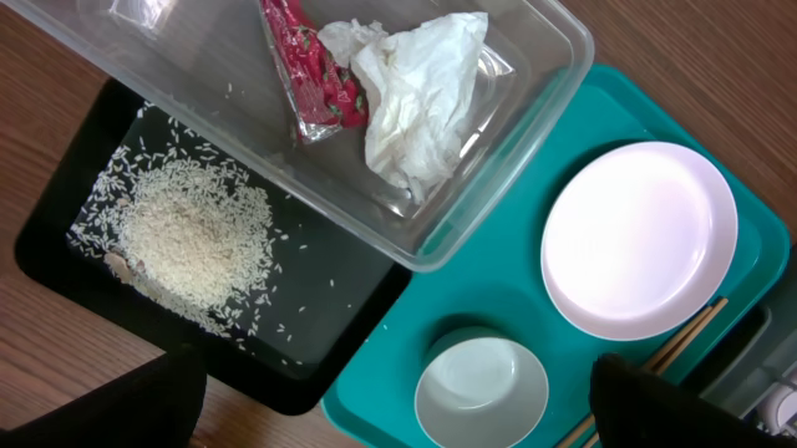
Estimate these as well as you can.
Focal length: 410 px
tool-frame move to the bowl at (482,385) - Right: 8 cm / down: 25 cm / forward: 22 cm
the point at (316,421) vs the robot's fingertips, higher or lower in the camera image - Lower
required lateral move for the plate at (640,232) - Right
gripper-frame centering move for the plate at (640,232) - Right: 23 cm / down: 10 cm
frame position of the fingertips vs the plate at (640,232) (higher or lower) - Lower
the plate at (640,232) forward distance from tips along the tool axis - 27 cm
